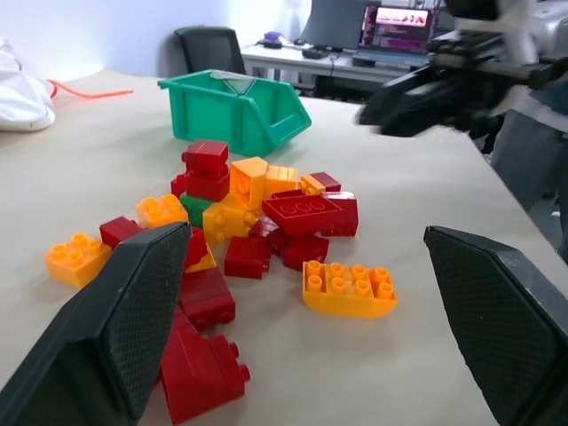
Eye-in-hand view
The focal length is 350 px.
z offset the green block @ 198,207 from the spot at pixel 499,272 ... 208 mm.
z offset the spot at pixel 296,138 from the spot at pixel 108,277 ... 473 mm.
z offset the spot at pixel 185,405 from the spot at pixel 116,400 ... 99 mm.
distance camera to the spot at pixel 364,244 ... 311 mm.
